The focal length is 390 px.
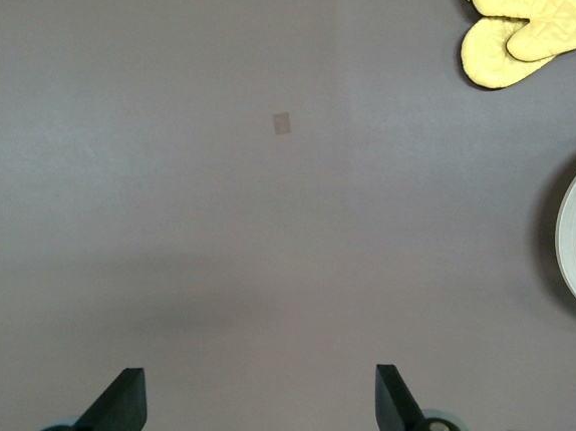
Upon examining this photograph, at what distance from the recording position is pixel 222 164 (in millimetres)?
579

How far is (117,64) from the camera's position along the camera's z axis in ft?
1.88

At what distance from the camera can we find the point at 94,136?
58.2 cm

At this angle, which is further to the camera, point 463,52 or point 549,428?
point 549,428

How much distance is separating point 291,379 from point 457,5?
602mm

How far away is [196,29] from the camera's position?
0.56m

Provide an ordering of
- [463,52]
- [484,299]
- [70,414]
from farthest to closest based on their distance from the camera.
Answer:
1. [70,414]
2. [484,299]
3. [463,52]

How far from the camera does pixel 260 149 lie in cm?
57.5

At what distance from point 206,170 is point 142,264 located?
175 millimetres

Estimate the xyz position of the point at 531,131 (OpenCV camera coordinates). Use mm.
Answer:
(351, -121, 560)

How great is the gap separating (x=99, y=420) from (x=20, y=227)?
60.4 cm

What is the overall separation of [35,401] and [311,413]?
45.1 centimetres

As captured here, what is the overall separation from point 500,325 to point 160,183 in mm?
559

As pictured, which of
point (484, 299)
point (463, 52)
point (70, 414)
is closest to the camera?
point (463, 52)

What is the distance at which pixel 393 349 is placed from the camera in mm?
593

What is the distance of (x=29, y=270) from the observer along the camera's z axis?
1.976ft

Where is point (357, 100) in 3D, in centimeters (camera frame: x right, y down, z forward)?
(10.1, -16.6, 56.6)

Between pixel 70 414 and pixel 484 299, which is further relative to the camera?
pixel 70 414

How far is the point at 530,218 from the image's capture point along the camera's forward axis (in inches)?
22.45

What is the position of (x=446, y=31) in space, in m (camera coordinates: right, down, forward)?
(0.224, -0.260, 0.554)

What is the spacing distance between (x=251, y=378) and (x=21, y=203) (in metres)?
0.45

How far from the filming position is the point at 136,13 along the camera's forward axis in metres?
0.57

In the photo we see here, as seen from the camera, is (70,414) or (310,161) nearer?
(310,161)
